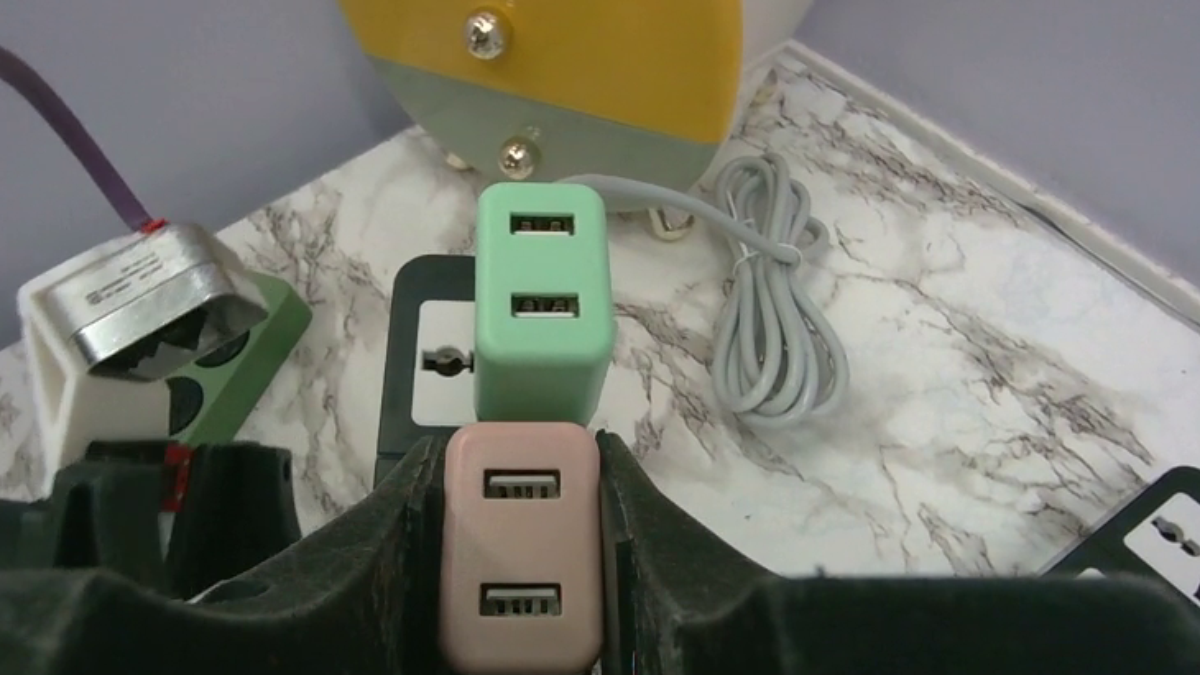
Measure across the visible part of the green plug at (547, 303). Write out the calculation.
Real size ~ 2.4 cm
Edge pixels: (475, 302), (611, 304)
Size in pixels = sqrt((611 - 475)**2 + (304 - 302)**2) = 136 px
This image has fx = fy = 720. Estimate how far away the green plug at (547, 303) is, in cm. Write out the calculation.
Depth = focal length * real size / size in pixels = 720 * 2.4 / 136 = 12.7 cm
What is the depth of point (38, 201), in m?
0.455
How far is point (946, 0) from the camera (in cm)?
38.3
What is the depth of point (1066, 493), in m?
0.309
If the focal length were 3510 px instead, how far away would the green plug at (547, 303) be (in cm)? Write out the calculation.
Depth = focal length * real size / size in pixels = 3510 * 2.4 / 136 = 61.9 cm
